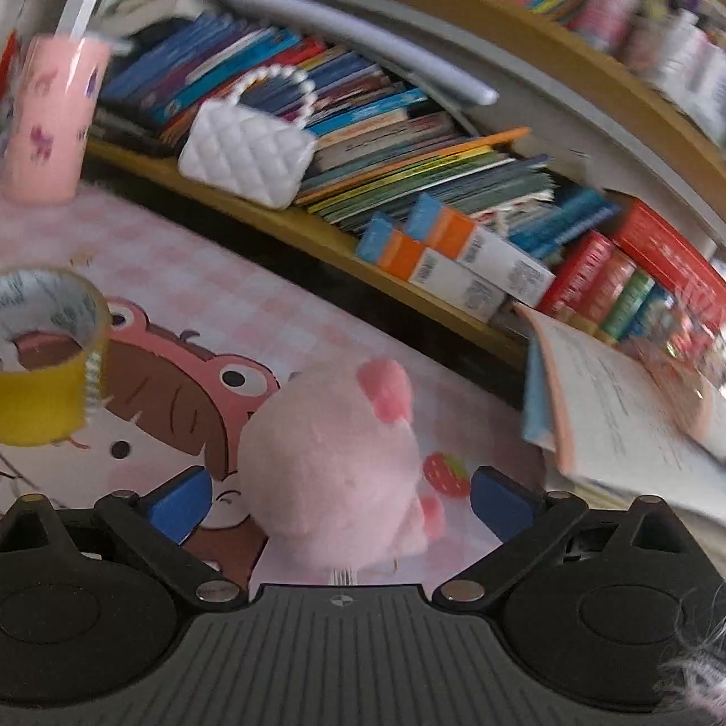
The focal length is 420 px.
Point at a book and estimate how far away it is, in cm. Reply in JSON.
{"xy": [582, 266], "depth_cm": 36.5}
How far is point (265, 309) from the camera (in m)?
0.311
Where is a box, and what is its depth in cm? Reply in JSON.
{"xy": [405, 258], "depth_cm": 36.6}
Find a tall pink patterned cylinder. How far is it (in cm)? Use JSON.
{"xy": [63, 69], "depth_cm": 21.9}
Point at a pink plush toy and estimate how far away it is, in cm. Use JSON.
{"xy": [330, 474], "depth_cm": 12.6}
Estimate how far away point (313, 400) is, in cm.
12.9
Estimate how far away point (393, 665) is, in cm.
4.2
